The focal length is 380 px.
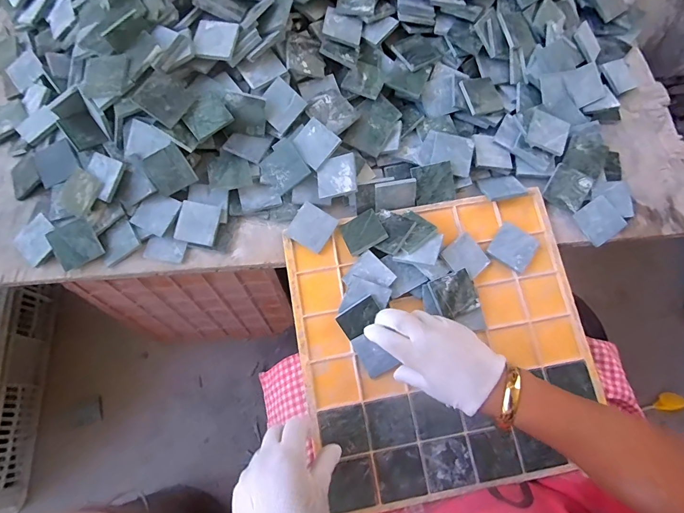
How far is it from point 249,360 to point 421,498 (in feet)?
1.985

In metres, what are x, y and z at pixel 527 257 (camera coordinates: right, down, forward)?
(0.223, 0.002, 0.445)

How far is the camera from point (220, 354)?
0.921 meters

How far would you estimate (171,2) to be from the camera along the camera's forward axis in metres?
0.467

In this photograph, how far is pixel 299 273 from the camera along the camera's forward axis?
461 mm

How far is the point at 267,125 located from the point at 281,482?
1.293 feet

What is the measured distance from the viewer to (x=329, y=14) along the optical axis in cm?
49.2

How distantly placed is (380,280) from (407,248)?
0.157 feet

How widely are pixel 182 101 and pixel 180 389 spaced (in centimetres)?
69.6

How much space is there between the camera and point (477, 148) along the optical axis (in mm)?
482

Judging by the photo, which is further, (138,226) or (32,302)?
(32,302)

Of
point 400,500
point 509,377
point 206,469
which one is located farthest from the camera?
point 206,469

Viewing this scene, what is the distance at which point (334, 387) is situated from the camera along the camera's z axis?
1.398 ft

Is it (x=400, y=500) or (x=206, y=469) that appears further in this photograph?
(x=206, y=469)

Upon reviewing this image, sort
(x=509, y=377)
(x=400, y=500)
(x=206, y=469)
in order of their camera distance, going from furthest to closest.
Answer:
(x=206, y=469) > (x=400, y=500) > (x=509, y=377)

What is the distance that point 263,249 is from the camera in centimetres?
47.6

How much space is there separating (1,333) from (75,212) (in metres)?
0.519

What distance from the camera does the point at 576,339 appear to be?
426 millimetres

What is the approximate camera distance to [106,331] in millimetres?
904

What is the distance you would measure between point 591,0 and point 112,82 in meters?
0.689

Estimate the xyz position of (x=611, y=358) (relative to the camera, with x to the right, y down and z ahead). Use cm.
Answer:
(32.0, 12.1, 43.4)

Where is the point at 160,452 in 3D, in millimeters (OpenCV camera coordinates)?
(-389, 422, 824)

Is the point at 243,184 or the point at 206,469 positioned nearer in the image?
the point at 243,184
